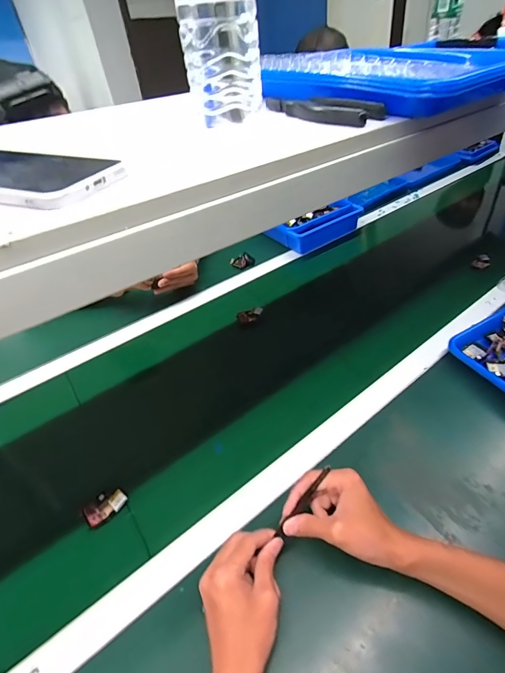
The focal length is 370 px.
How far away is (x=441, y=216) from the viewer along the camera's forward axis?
1.956 metres

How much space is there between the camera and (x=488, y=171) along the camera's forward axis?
1.499m

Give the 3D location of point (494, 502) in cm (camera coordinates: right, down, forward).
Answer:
(30.9, 20.8, 47.6)

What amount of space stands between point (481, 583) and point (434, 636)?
71mm

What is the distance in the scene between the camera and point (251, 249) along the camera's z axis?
98.0 centimetres

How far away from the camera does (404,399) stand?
0.587 m

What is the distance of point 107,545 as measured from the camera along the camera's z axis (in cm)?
50.8

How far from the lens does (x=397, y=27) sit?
1.743m

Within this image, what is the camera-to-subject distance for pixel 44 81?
707mm

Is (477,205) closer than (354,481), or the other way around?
(354,481)

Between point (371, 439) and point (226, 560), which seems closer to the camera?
point (226, 560)

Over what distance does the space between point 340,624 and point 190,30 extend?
0.600m

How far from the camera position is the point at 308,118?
0.379m

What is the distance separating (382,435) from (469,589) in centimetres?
19.3

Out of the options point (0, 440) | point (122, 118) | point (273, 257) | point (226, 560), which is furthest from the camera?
point (273, 257)

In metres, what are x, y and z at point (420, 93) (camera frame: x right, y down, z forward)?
(0.161, -0.234, 0.322)

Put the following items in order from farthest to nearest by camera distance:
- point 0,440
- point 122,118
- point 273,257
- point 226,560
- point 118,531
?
point 273,257, point 0,440, point 118,531, point 122,118, point 226,560

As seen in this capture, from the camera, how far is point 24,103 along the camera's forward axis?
2.283 feet

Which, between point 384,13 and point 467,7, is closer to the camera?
point 467,7

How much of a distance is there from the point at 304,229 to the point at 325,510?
2.274 ft

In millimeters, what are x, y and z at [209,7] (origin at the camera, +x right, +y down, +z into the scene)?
(-36, -273, 282)

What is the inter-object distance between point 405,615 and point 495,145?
5.259ft

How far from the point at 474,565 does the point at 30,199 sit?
0.507m
